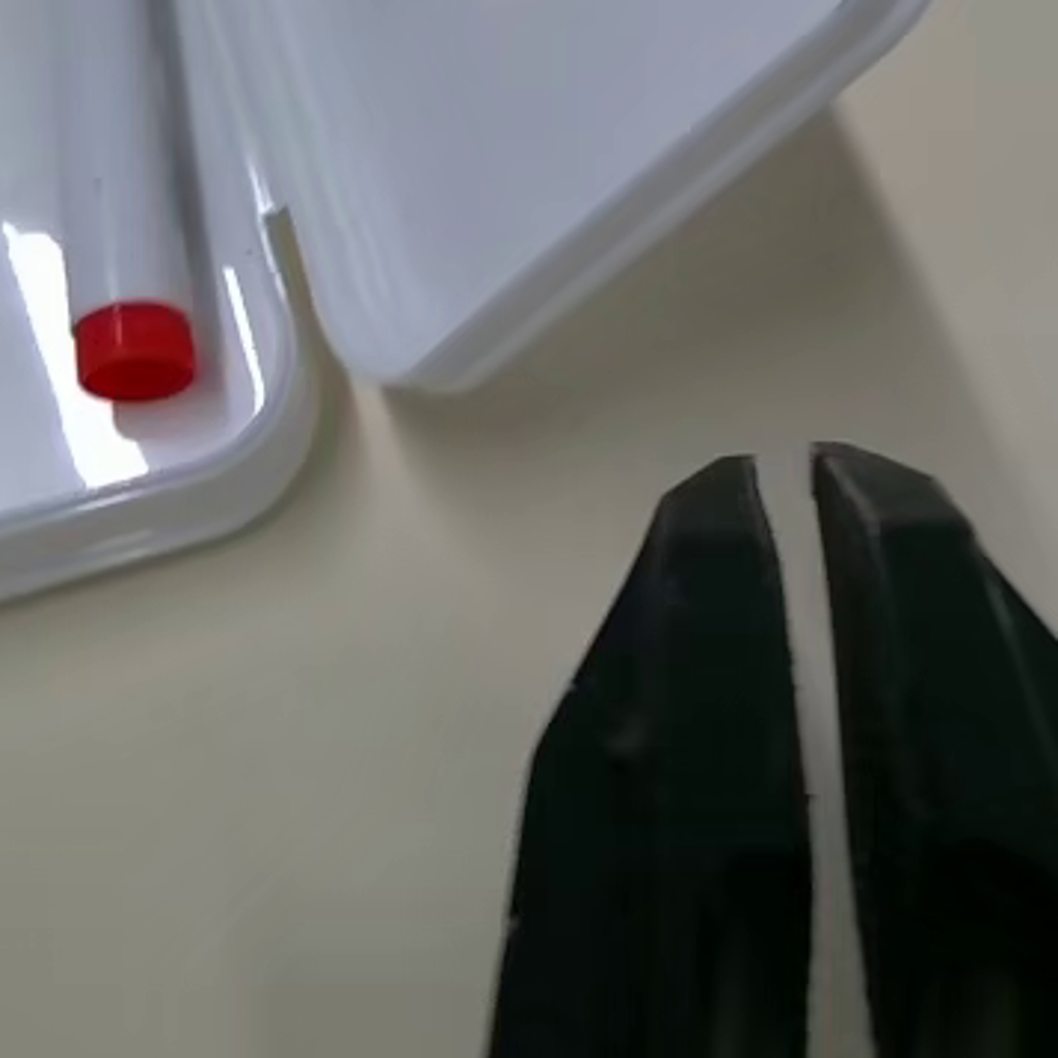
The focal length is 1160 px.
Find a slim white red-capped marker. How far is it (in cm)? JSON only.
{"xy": [128, 262], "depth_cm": 14.5}
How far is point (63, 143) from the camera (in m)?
0.15
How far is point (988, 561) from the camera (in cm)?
7.5
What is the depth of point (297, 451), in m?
0.14
